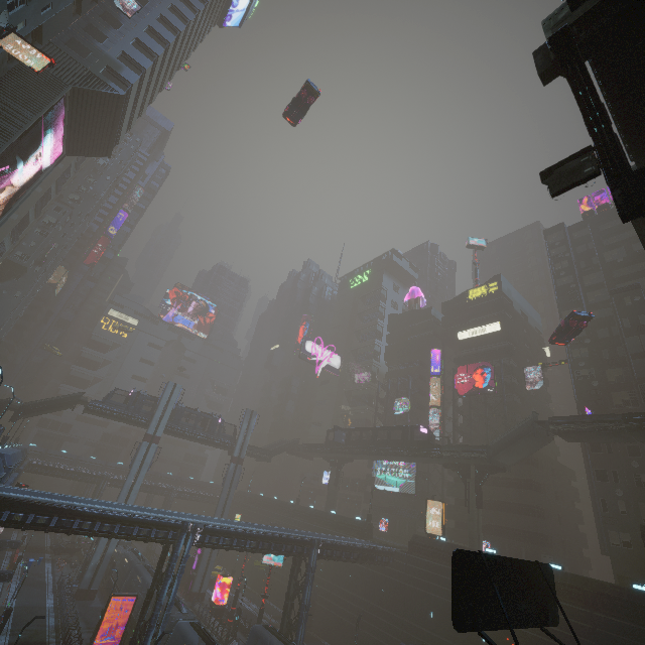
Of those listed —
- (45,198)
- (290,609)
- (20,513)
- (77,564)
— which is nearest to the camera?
(20,513)

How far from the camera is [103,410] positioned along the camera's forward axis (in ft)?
149

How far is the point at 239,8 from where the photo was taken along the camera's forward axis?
2130 inches

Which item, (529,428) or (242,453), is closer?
(529,428)

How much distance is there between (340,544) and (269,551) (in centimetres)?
879

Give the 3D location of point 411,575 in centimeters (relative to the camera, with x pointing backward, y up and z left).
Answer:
(-3716, -2920, -1028)

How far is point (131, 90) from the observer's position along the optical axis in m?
32.2

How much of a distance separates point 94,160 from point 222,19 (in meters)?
43.3

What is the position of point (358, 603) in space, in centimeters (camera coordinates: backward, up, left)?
(-4056, -3530, -450)

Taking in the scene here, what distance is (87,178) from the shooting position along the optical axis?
7212 cm

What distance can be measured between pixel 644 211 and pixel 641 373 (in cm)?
3965

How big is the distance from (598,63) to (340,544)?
138 feet

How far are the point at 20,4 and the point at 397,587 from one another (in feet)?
200

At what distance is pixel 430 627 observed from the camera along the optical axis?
33625 mm

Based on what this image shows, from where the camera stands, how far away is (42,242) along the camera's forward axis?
6100 centimetres

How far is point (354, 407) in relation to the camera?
79250 millimetres

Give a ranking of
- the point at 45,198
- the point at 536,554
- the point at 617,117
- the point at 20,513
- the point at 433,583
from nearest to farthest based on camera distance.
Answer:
the point at 617,117
the point at 20,513
the point at 433,583
the point at 536,554
the point at 45,198

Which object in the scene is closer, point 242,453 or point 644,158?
point 644,158

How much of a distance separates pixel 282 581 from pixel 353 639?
1641 centimetres

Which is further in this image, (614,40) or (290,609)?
(290,609)

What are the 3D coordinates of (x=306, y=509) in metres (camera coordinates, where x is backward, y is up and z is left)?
(-56.03, -32.48, 2.71)

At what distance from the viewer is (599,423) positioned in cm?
3092

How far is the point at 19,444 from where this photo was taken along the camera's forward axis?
1906 inches
